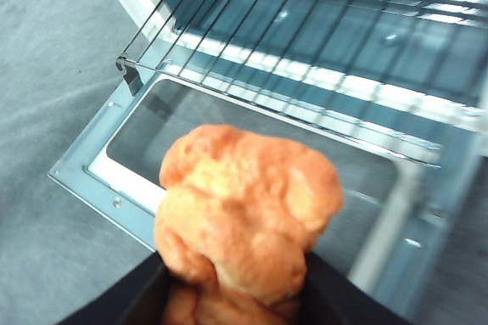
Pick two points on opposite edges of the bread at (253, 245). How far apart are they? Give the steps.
True size ≈ 4.0 cm
Edges: (157, 245), (312, 245)
Size in pixels = 312 − 157 = 155 px
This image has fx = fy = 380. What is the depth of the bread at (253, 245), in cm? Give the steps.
Distance from the camera = focal length × true size ÷ size in pixels = 380 × 4.0 ÷ 155 = 9.8 cm
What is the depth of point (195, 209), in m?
0.093
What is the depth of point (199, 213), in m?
0.092
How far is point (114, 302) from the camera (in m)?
0.084
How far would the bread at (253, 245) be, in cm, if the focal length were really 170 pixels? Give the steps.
Distance from the camera = focal length × true size ÷ size in pixels = 170 × 4.0 ÷ 155 = 4.4 cm
